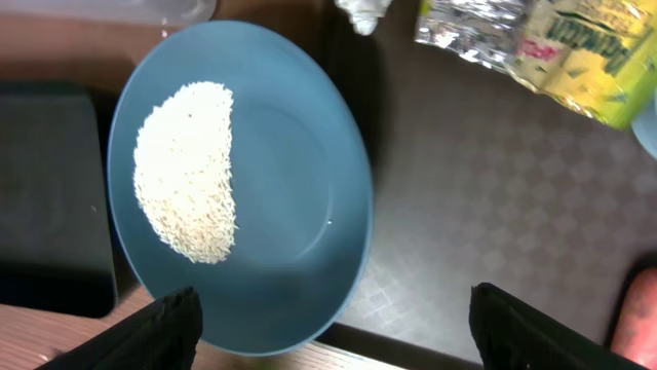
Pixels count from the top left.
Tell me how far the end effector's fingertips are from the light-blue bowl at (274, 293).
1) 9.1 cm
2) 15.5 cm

2

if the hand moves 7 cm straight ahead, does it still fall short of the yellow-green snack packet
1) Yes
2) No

1

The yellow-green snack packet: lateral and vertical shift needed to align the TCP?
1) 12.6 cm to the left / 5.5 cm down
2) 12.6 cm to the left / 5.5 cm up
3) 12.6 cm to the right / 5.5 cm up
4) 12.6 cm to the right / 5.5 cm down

3

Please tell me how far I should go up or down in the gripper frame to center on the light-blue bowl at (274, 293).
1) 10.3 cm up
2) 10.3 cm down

2

